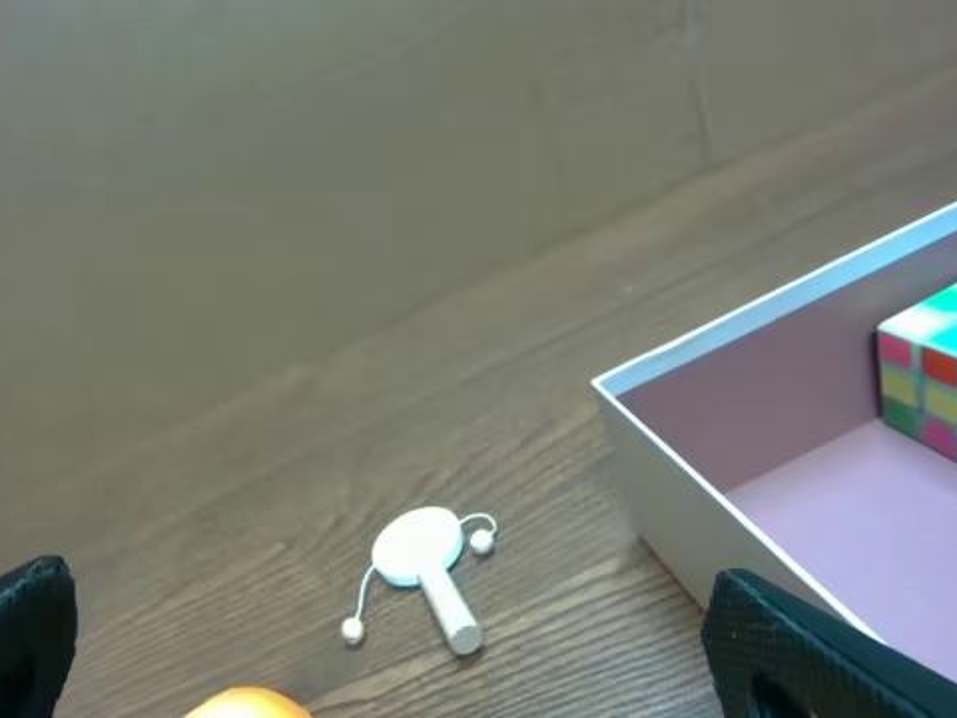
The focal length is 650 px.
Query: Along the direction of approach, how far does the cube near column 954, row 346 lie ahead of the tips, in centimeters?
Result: 15.4 cm or so.
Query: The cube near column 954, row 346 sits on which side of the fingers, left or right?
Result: Pretty sure it's right.
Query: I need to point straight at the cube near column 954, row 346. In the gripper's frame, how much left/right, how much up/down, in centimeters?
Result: You'd move 21.5 cm to the right and 3.1 cm down.
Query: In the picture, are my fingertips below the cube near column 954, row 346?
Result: Yes.
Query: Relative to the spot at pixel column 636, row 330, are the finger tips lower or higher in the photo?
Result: In the photo, the finger tips appear lower than the spot at pixel column 636, row 330.
